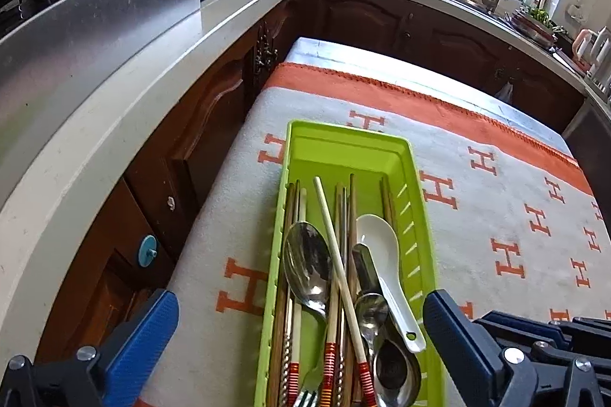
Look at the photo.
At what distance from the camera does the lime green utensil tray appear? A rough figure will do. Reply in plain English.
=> The distance from the camera to the lime green utensil tray is 28 centimetres.
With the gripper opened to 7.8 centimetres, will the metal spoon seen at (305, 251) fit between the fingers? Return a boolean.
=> True
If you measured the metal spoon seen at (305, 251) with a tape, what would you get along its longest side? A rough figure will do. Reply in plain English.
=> Physically, the metal spoon seen at (305, 251) is about 7 centimetres in length.
